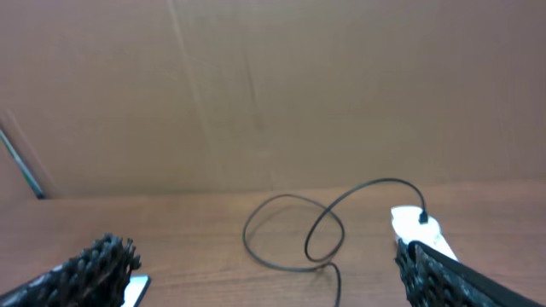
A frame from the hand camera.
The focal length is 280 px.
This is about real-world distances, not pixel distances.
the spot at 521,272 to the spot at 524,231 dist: 3.8 inches
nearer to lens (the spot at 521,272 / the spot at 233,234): the spot at 521,272
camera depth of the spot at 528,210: 20.1 inches
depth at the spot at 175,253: 22.9 inches
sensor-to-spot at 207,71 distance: 24.6 inches
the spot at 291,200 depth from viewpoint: 26.5 inches
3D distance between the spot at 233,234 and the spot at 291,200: 6.4 inches
